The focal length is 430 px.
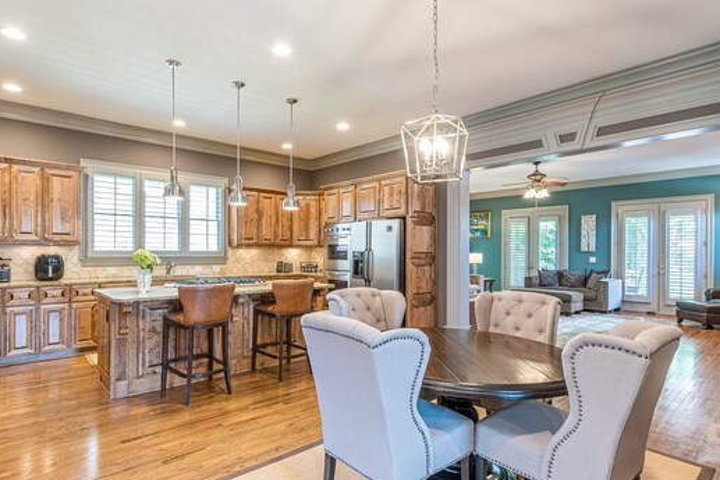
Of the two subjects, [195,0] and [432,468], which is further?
[195,0]

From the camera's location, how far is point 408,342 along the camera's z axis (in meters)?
1.66

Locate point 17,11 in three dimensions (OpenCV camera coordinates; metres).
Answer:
(-2.37, -1.58, 2.93)

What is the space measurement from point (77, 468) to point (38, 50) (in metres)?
3.24

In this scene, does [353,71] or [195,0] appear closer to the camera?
[195,0]

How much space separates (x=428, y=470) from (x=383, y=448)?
26cm

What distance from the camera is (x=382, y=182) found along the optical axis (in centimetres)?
581

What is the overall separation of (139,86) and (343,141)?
2.87 m

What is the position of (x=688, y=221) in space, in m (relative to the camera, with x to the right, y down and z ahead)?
(6.33, -0.34, 8.48)

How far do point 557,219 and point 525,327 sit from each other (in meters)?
8.10

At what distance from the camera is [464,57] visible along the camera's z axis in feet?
12.0

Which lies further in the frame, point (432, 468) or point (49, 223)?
point (49, 223)

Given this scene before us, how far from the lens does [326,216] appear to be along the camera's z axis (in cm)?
674

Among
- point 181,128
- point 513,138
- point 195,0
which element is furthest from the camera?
point 181,128

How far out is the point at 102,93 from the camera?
443 cm

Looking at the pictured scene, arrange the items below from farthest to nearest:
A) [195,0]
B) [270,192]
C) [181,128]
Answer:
[270,192], [181,128], [195,0]

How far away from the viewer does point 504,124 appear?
16.1 ft

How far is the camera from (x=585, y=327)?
23.9ft

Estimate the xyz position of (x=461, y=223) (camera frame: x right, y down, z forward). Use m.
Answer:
(1.26, -0.21, 5.40)

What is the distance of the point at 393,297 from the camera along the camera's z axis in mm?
3370

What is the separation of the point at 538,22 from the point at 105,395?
14.9 ft

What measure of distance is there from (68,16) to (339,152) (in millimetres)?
4366

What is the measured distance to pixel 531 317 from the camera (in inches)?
120
